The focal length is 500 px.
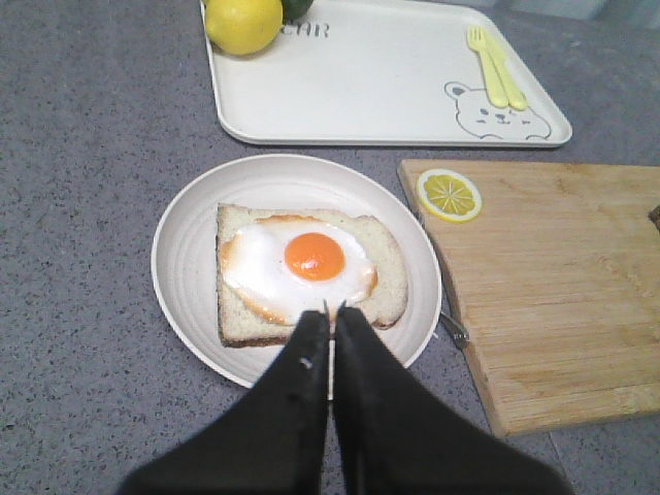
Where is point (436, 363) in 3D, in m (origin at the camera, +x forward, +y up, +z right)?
(0.348, -0.095, 0.073)

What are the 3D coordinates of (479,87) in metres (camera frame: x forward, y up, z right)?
(0.573, 0.155, 0.167)

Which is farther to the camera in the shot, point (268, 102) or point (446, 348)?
point (268, 102)

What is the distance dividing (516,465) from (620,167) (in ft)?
1.748

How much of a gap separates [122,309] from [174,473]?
0.287 m

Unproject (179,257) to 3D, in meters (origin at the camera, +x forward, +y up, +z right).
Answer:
(0.344, -0.022, -0.102)

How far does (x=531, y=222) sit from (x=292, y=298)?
0.230 m

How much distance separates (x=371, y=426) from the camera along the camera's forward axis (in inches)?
2.81

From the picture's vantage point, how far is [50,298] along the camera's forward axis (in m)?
0.314

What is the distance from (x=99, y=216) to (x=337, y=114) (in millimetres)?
234

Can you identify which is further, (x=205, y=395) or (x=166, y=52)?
(x=166, y=52)

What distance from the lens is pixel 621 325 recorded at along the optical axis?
0.387m

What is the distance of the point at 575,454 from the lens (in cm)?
33.0

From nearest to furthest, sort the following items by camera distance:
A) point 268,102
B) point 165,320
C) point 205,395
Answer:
1. point 205,395
2. point 165,320
3. point 268,102

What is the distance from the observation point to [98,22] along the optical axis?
1.624ft

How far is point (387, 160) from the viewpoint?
465mm

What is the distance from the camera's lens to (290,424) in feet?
0.235

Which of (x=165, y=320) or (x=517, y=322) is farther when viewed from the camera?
(x=517, y=322)

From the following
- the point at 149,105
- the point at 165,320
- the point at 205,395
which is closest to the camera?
the point at 205,395

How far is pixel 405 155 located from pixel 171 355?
0.910 feet

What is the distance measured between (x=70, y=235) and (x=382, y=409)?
12.86 inches

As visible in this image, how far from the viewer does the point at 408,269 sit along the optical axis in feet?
1.234

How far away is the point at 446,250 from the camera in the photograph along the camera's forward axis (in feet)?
1.290
